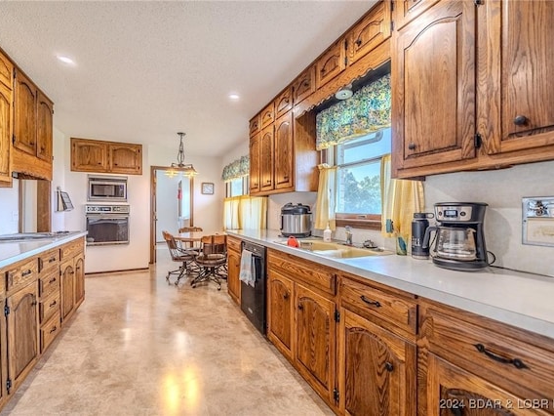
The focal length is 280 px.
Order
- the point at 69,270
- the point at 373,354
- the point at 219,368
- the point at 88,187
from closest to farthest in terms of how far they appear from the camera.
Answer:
1. the point at 373,354
2. the point at 219,368
3. the point at 69,270
4. the point at 88,187

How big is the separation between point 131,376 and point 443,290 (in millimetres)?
2130

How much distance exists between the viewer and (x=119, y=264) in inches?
203

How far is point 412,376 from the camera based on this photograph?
1.16 meters

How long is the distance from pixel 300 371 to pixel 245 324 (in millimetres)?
1088

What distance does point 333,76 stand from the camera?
2.18m

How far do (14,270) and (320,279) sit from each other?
1908 millimetres

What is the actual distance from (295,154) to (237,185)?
10.6ft

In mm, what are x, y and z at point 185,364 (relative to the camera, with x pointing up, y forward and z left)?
(-1221, 2189, 714)

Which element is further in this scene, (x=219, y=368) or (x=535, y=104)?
(x=219, y=368)

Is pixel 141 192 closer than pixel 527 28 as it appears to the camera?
No

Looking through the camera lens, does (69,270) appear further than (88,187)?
No

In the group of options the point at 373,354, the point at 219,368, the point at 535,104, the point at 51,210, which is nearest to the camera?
the point at 535,104

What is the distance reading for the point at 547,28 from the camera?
1.01 metres

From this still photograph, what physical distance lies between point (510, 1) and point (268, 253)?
6.95 feet

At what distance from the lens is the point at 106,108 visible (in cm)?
345

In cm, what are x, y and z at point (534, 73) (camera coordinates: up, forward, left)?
(48, 104, -92)

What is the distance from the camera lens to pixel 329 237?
102 inches

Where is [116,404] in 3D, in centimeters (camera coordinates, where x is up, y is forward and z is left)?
(-121, 172, 99)

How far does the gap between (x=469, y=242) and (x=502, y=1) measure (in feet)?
3.24

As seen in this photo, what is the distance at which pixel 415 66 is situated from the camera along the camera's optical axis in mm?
1485

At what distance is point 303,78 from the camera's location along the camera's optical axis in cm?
259

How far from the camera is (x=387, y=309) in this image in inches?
50.2
